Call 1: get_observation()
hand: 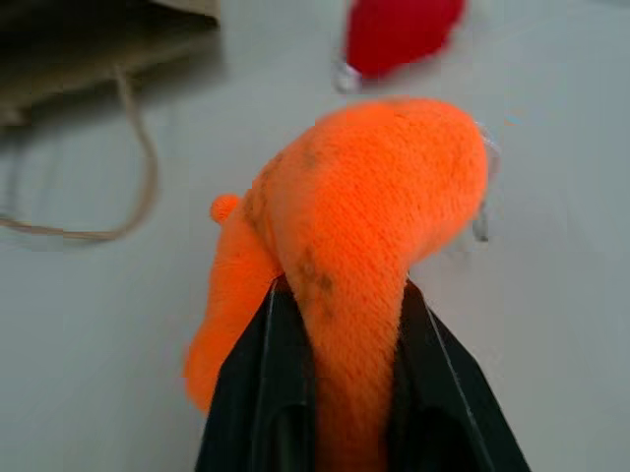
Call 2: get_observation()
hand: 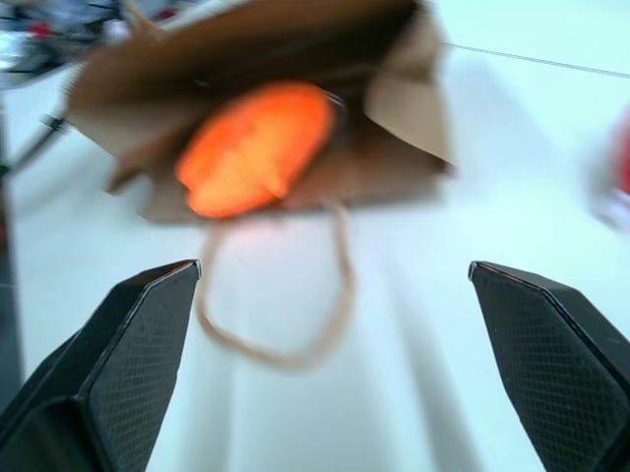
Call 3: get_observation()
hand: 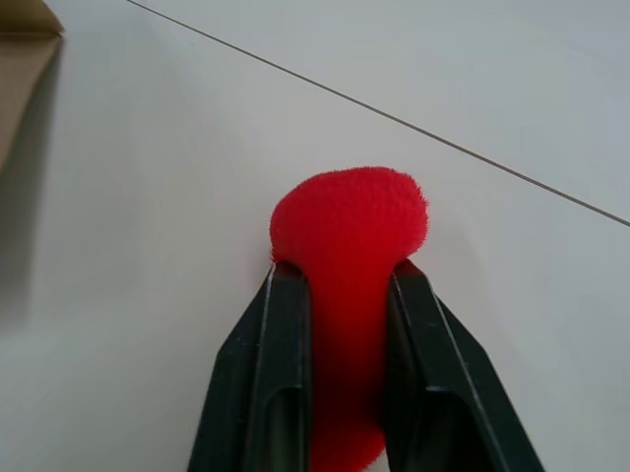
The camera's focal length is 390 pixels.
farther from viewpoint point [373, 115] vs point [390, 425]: Point [373, 115]
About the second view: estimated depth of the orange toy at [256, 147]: 9.1 inches
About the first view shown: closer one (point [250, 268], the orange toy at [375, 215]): The orange toy at [375, 215]
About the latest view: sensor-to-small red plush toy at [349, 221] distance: 2.9 inches
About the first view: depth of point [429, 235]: 3.1 inches
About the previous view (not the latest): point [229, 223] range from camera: 9.9 inches
